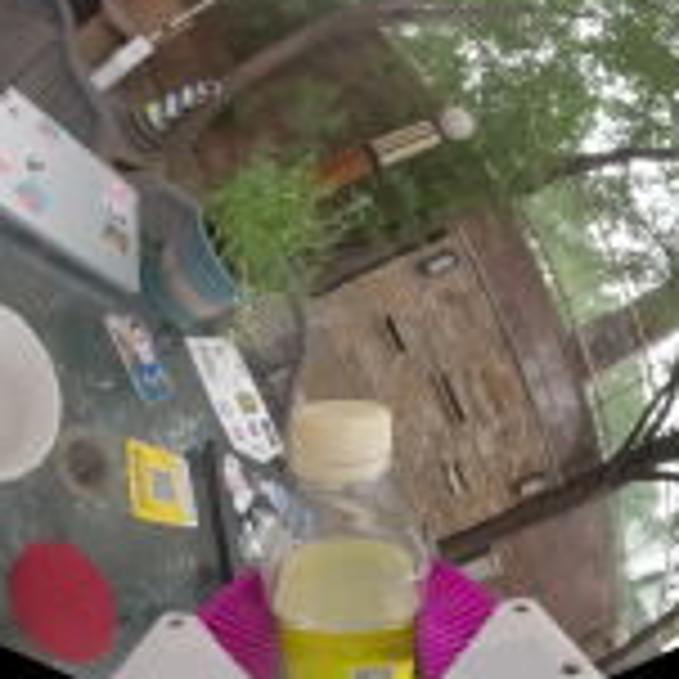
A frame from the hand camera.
Do you think the spot at pixel x=96, y=541 or the spot at pixel x=141, y=370 is closer to the camera?

spot at pixel x=96, y=541

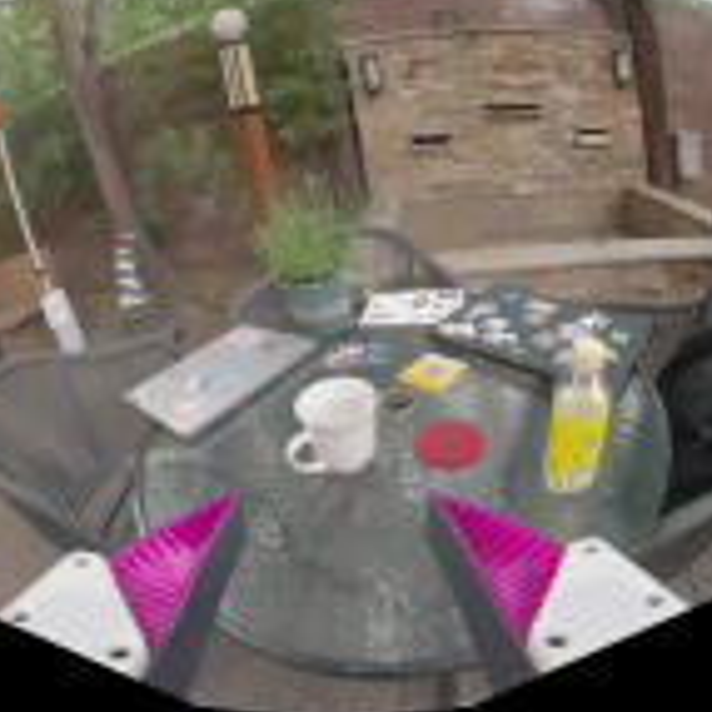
Do you think the laptop at pixel x=221, y=375 or the yellow bottle at pixel x=580, y=420 is closer to the camera?

yellow bottle

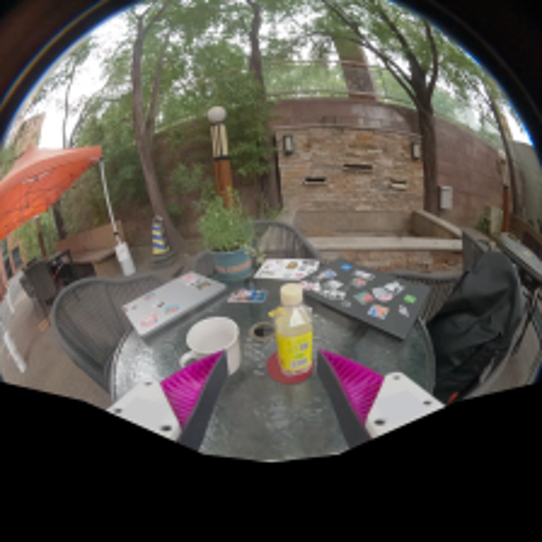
Do you think the plastic bottle at pixel x=293, y=335 or the spot at pixel x=279, y=173 is closer to the camera?

plastic bottle at pixel x=293, y=335

